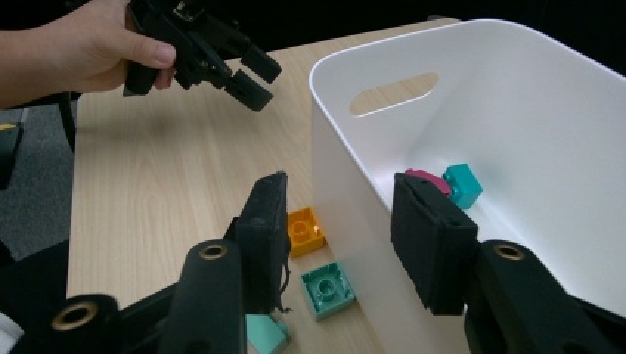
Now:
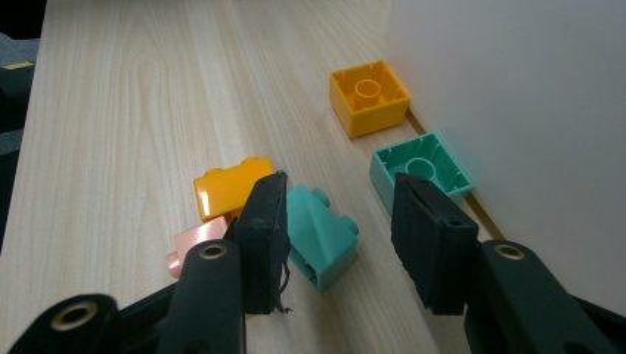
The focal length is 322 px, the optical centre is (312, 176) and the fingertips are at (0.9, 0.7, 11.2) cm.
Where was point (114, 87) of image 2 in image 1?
[131, 218]
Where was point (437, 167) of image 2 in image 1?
[337, 284]
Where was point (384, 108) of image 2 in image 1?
[309, 243]
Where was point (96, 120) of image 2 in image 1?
[120, 245]
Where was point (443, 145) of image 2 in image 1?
[340, 269]
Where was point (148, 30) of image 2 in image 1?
[152, 168]
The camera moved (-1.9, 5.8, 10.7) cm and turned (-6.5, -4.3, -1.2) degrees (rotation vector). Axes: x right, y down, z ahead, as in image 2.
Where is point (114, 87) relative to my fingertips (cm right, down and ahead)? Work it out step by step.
In image 1: (131, 218)
Lens distortion: small
Without the rotation = (131, 218) rotated by (6.5, 4.3, 1.2) degrees = (162, 177)
Parallax in y = 177 - 87 = 90 px
Pixels from centre = 177 - 176 = 1 px
Depth = (focal length * move down - pixels from centre * move ahead) / parallax = (322 * 5.8 - 1 * 10.7) / 90 = (1867.6 - 10.7) / 90 = 1856.9 / 90 = 20.6 cm
Right of the camera: about -12.8 cm
Down from the camera: about -5.8 cm
From the fingertips = (right, down, depth) - fingertips = (-12.8, -5.8, 20.6) - (0.9, 0.7, 11.2) = (-13.7, -6.5, 9.4) cm
Would closing now pinch that exact spot? no
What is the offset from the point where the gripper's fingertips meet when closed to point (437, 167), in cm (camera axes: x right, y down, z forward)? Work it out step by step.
In image 1: (337, 284)
Lens distortion: small
Without the rotation = (337, 284) rotated by (6.5, 4.3, 1.2) degrees = (359, 246)
Parallax in y = 246 - 167 = 79 px
Pixels from centre = 246 - 176 = 70 px
Depth = (focal length * move down - pixels from centre * move ahead) / parallax = (322 * 5.8 - 70 * 10.7) / 79 = (1867.6 - 749) / 79 = 1118.6 / 79 = 14.2 cm
Right of the camera = (x - centre x) * depth / focal length = (437 - 312) * 14.2 / 322 = 5.5 cm
Down from the camera = (y - centre y) * depth / focal length = (167 - 176) * 14.2 / 322 = -0.4 cm
From the fingertips = (right, down, depth) - fingertips = (5.5, -0.4, 14.2) - (0.9, 0.7, 11.2) = (4.6, -1.1, 3.0) cm
Would closing now pinch that exact spot? no
